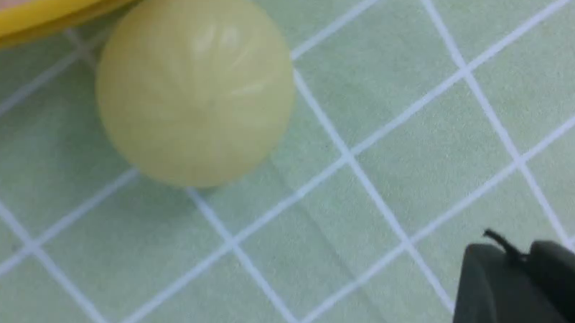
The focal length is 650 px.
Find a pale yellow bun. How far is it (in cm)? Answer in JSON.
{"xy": [194, 85], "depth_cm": 16.5}
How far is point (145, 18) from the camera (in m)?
0.166
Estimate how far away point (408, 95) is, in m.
0.215
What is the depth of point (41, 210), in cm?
20.0
